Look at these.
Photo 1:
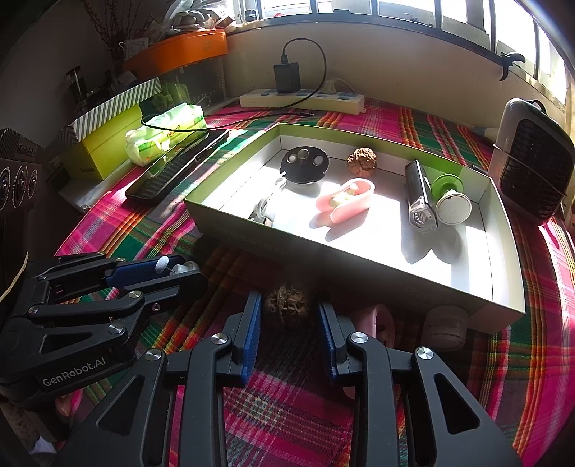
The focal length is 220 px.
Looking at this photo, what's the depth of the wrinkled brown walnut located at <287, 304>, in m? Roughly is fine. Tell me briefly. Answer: I'd estimate 0.11 metres.
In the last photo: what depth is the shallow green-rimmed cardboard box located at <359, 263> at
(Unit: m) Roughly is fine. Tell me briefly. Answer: I'd say 0.11 metres.
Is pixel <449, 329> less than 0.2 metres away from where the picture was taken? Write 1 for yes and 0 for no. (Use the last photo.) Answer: 1
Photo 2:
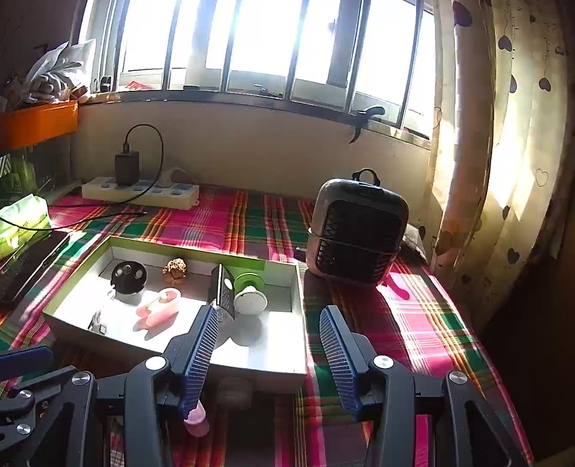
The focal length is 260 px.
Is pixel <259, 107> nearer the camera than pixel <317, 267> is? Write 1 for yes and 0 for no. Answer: 0
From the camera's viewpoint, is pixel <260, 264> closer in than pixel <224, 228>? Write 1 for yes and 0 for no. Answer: 1
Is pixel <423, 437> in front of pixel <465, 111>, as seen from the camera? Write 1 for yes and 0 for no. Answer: 1
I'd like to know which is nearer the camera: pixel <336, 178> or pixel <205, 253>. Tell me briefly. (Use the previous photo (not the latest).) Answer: Pixel <205, 253>, it seems.
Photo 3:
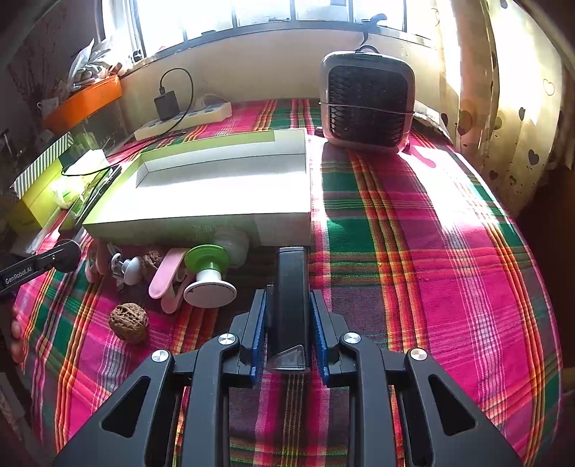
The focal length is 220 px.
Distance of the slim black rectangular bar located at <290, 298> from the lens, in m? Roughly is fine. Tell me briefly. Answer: It's about 0.10 metres away.
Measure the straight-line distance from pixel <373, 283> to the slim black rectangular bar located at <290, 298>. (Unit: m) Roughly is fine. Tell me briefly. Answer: Approximately 0.07 metres.
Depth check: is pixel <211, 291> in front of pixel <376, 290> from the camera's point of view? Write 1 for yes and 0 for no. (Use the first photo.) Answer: 0
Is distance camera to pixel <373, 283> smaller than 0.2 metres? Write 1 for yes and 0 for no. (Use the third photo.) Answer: 1
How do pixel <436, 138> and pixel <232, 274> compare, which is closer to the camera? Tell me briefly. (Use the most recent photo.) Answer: It's pixel <232, 274>.
